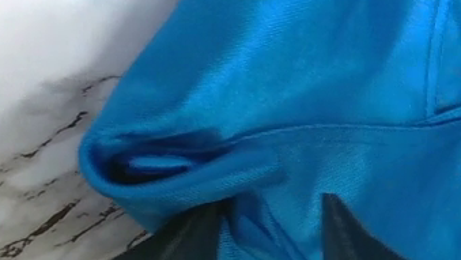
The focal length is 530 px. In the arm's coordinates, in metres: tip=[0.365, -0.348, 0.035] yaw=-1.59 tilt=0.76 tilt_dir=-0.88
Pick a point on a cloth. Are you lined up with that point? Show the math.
Cloth: at (412, 33)
Going straight down, the gripper lands at: (252, 194)
Error right in the picture ~ 0.066 m
Error up in the picture ~ 0.038 m
Picture right, in the arm's axes = (cos(yaw), sin(yaw)) = (cos(-1.59), sin(-1.59)) = (-0.019, -1.000)
Picture up, in the arm's axes = (-sin(yaw), cos(yaw)) = (1.000, -0.019)
Move = error right * picture right + error up * picture up = 0.066 * (-0.019, -1.000) + 0.038 * (1.000, -0.019) = (0.037, -0.067) m
Goal = tip + move = (0.365, -0.348) + (0.037, -0.067) = (0.402, -0.415) m
Length of the move = sqrt(0.037**2 + (-0.067)**2) = 0.077 m
Lined up (within 0.02 m)? 0.077 >= 0.02, so no
